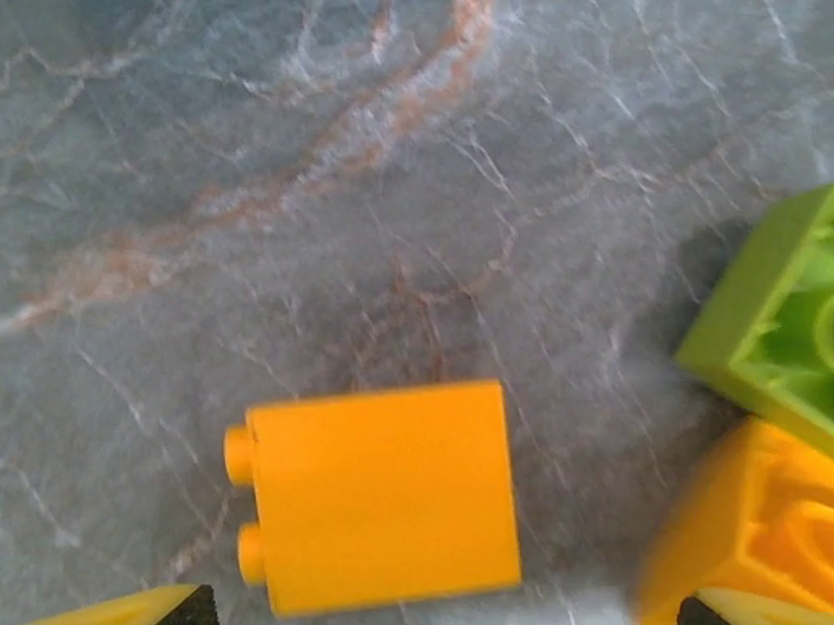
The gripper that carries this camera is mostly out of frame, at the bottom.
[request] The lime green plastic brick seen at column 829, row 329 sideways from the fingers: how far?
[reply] 5.7 cm to the right, more or less.
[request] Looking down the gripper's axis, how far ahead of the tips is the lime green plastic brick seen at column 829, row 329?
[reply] Still 2.0 cm.
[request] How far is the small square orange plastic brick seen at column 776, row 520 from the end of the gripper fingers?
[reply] approx 5.2 cm
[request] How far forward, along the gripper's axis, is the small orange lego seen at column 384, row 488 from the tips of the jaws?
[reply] I'd say 0.9 cm.
